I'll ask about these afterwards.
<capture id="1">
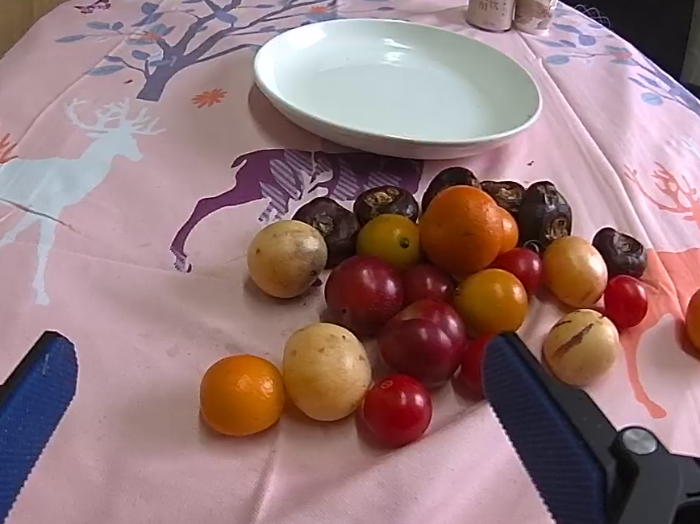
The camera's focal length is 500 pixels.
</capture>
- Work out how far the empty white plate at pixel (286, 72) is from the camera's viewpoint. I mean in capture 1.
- 0.451 m
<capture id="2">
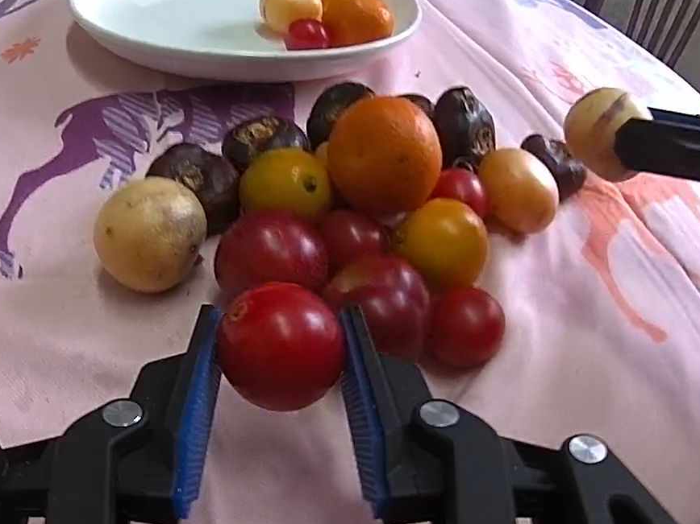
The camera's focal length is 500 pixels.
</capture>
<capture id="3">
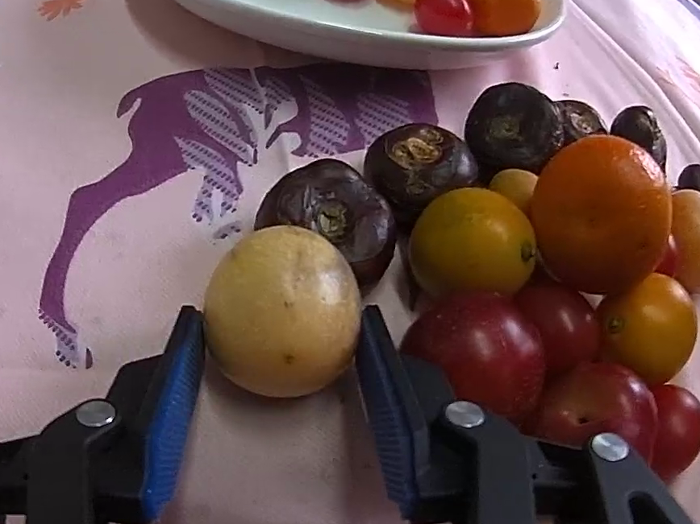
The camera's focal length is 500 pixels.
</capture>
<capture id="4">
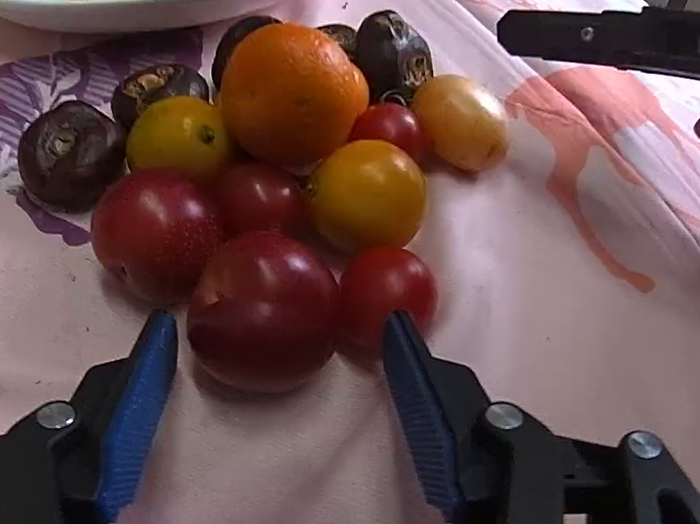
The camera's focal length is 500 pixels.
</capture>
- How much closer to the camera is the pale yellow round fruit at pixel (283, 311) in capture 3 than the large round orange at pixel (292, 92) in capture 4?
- 0.040 m
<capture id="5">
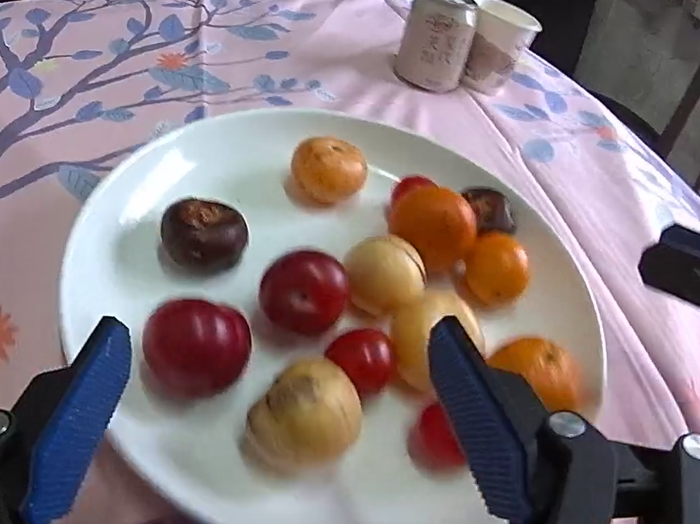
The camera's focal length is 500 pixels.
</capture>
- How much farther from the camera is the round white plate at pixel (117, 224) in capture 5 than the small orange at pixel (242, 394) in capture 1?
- 0.033 m
